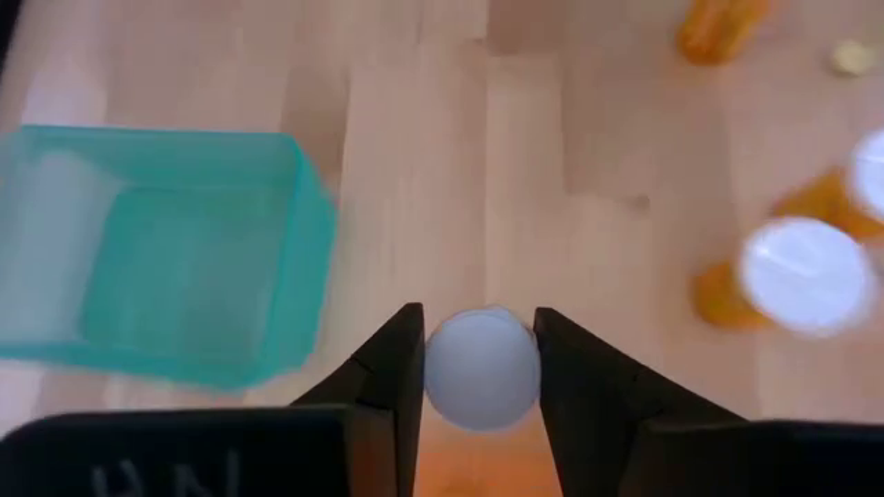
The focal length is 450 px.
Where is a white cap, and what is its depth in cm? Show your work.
Pixel: (805, 267)
Endpoints: (783, 324), (832, 227)
Apparent span = √((832 − 783)² + (324 − 227)²) = 109 px
True span ≈ 4.5 cm
Distance from the camera = focal length × true span / apparent span = 450 × 4.5 / 109 = 18.6 cm
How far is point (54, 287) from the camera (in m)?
0.27
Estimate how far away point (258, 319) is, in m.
0.28
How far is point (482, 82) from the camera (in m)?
0.30
